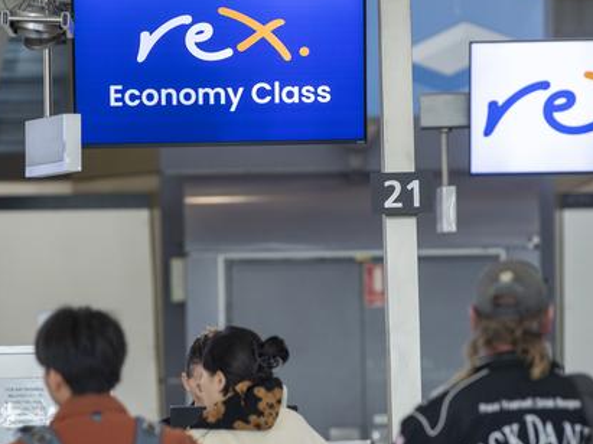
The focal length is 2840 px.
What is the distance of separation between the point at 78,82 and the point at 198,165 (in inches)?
256

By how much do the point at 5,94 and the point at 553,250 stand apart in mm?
4612

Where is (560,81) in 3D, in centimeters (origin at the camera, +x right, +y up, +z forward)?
(110, 59, 1185)

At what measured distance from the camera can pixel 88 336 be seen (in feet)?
18.0

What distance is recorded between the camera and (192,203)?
17.6 metres

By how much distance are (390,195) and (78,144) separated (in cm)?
119

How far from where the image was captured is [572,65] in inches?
467

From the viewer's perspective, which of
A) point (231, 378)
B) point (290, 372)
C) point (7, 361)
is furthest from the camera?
point (290, 372)

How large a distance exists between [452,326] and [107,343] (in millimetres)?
11946

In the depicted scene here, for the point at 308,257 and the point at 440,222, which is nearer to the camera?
the point at 440,222

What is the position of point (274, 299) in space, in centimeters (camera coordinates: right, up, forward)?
(-13, -47, 1741)

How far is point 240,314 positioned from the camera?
17.5 meters

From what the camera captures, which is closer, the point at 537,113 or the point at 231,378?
the point at 231,378

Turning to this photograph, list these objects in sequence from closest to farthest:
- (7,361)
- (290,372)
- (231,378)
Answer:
(231,378)
(7,361)
(290,372)

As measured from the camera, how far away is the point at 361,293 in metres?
17.5

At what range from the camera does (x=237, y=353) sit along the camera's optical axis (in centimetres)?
772

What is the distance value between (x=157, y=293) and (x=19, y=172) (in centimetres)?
151

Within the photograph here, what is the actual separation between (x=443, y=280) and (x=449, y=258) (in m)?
0.14

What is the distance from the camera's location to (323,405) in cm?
1724

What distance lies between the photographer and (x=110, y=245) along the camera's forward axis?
19.0 meters

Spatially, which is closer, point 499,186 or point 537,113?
point 537,113

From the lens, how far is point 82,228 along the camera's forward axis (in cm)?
1902

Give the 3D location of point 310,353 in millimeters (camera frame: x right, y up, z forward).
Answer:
(88, -805, 17325)
